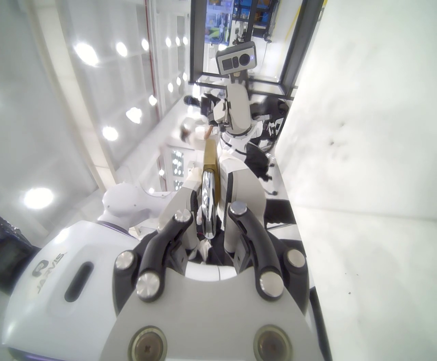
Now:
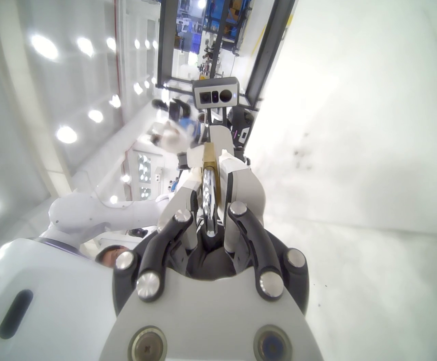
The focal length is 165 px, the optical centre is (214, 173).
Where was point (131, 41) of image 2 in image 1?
[162, 40]
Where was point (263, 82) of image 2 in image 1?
[296, 69]
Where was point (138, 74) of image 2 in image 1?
[170, 71]
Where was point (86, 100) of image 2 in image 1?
[125, 100]
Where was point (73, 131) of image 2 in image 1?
[115, 129]
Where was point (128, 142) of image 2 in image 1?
[163, 138]
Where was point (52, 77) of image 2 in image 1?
[95, 81]
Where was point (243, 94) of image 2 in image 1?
[277, 82]
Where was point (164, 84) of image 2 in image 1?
[196, 80]
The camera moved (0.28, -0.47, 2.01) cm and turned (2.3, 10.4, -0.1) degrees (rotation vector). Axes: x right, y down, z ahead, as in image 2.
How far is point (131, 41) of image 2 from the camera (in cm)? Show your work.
Same point in image 1: (162, 40)
Lens distortion: too large to triangulate
Estimated depth ≈ 411.7 cm
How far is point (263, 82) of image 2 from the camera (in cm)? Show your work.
Same point in image 1: (296, 69)
Lens distortion: small
Corrected for the turn = (296, 69) rotated by (-2.3, -10.4, 0.1) degrees = (260, 85)
Disparity in x = 260 - 263 = -3 px, too small to triangulate
Estimated depth ≈ 115.8 cm
